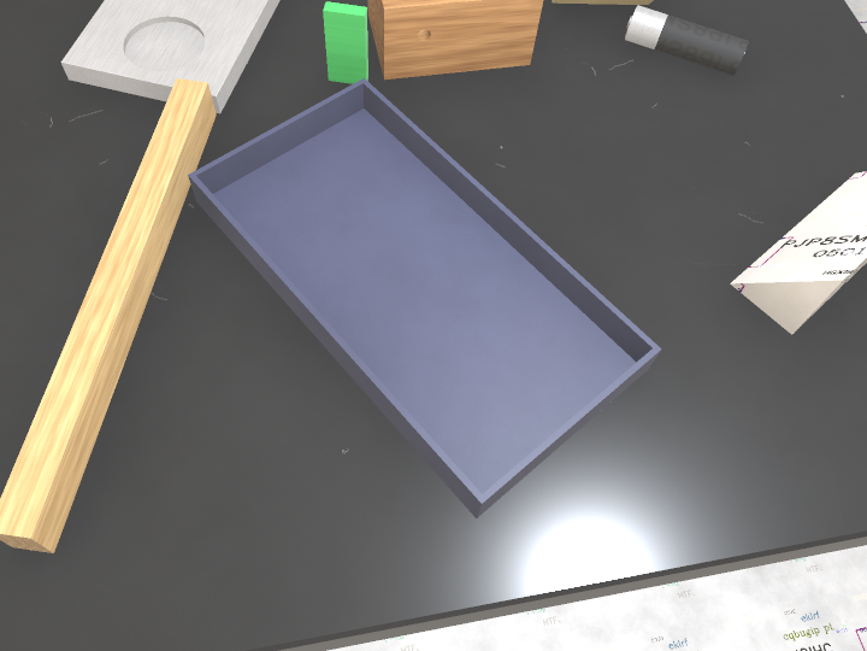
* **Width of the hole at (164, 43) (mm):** 46
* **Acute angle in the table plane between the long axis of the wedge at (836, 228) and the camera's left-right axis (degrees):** 42
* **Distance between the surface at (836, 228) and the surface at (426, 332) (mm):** 215
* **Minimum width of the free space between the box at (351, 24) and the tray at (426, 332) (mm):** 16
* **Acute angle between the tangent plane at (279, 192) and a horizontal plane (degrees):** 0
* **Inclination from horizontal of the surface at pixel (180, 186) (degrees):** 90
